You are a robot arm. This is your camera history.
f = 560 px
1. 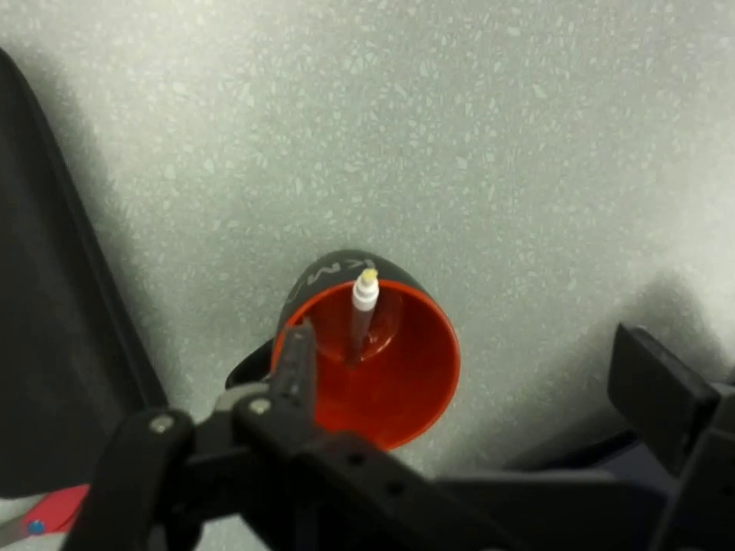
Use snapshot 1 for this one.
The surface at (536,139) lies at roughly 12.9 inches from the camera.
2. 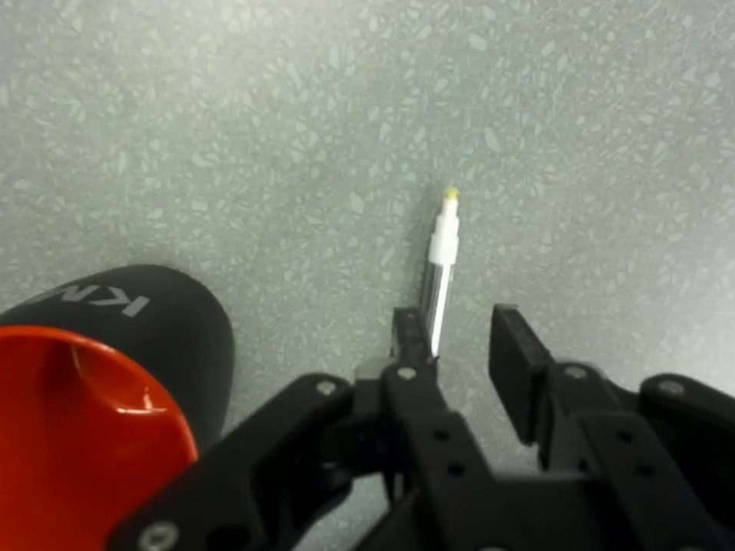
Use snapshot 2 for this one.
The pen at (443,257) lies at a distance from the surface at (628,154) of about 3.2 inches.
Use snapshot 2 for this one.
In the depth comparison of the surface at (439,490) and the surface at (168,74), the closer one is the surface at (439,490).
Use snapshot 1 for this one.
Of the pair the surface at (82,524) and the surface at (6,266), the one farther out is the surface at (6,266).
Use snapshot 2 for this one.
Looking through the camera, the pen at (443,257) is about 8.9 inches away.
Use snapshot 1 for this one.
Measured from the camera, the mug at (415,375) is 11.9 inches away.
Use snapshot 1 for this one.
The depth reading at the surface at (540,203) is 13.3 inches.
